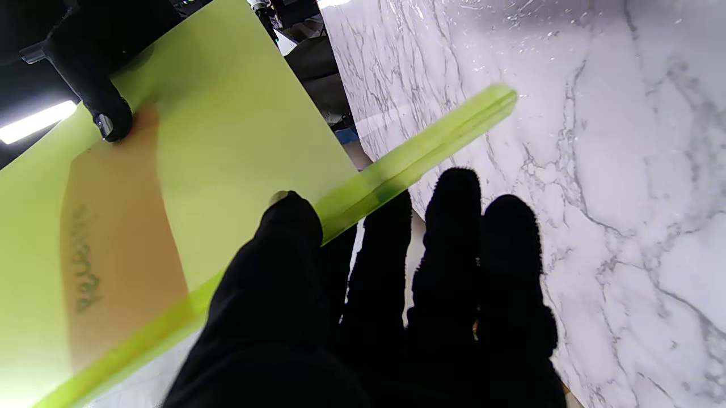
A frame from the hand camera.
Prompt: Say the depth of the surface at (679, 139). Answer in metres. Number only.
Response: 0.154

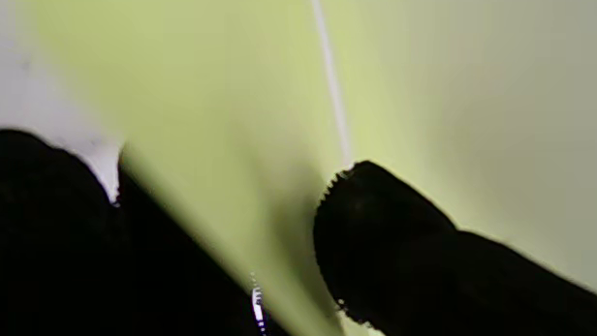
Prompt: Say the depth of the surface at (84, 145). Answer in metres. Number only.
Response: 0.170

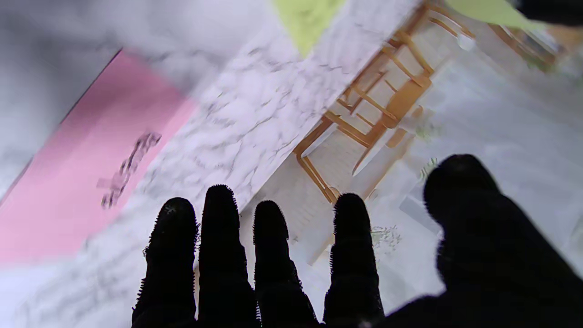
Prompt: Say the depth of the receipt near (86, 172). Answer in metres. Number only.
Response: 0.167

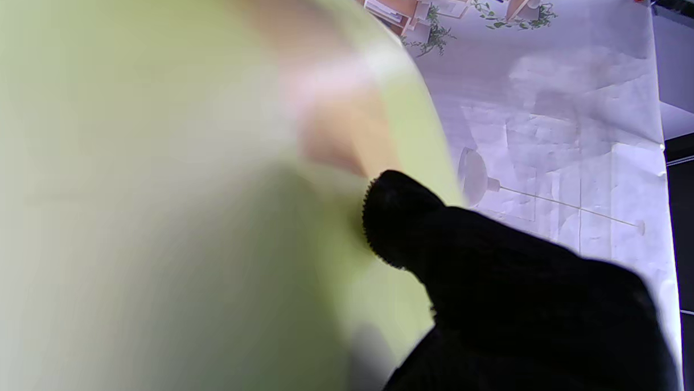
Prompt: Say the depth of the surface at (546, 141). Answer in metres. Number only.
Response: 0.726

